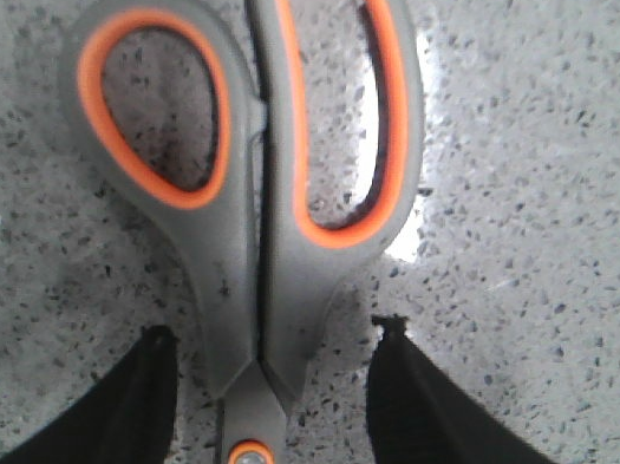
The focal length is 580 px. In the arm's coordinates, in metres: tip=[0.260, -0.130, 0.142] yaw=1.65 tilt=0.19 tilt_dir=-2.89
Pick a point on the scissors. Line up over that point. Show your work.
Scissors: pixel (227, 246)
Going straight down, the gripper lands at: (276, 339)
Gap right in the picture ≈ -0.012 m
Gap up in the picture ≈ 0.021 m
Picture right, in the arm's axes = (cos(yaw), sin(yaw)) = (cos(1.65), sin(1.65)) = (-0.079, 0.997)
Picture up, in the arm's axes = (-sin(yaw), cos(yaw)) = (-0.997, -0.079)
Move = gap right × picture right + gap up × picture up = -0.012 × (-0.079, 0.997) + 0.021 × (-0.997, -0.079) = (-0.020, -0.014) m
New position = tip + move = (0.260, -0.130) + (-0.020, -0.014) = (0.240, -0.144) m
Length of the move = √((-0.020)² + (-0.014)²) = 0.024 m
Already lined up (within 0.02 m)? 0.024 ≥ 0.02, so no
